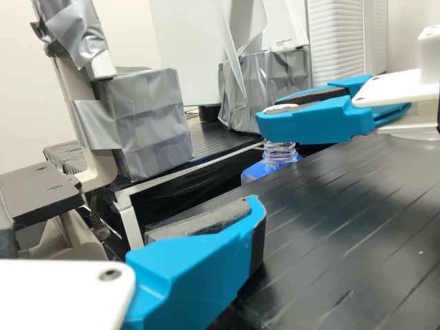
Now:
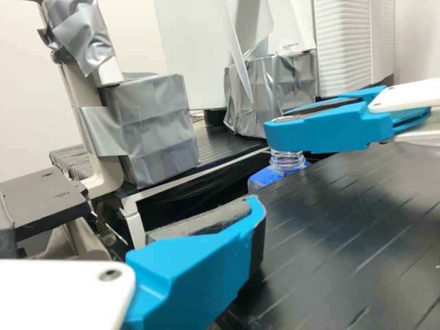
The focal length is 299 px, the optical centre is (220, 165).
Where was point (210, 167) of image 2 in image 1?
[204, 161]
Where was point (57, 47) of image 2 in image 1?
[50, 40]
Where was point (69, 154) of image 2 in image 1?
[63, 150]
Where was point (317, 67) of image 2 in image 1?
[310, 63]
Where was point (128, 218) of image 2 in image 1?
[122, 211]
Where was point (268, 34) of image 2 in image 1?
[262, 30]
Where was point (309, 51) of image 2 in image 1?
[302, 47]
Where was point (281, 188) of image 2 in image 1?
[273, 181]
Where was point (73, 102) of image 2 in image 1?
[67, 96]
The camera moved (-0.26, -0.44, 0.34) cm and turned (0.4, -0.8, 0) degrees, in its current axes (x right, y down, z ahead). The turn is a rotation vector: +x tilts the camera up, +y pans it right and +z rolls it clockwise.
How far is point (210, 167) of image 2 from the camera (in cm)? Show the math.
Match in image 1: (204, 161)
Lens distortion: small
With the camera's turn undone = (204, 161) rotated by (-0.4, 0.8, 0) degrees = (208, 163)
Disparity in y = 163 − 167 = -4 px, too small to triangulate
Depth by eye ≈ 38.0 cm
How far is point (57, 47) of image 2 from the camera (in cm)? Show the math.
Match in image 1: (50, 40)
Lens distortion: small
With the camera's turn undone = (50, 40) rotated by (-0.4, 0.8, 0) degrees = (56, 43)
Disparity in y = 43 − 47 = -4 px, too small to triangulate
Depth by eye ≈ 28.1 cm
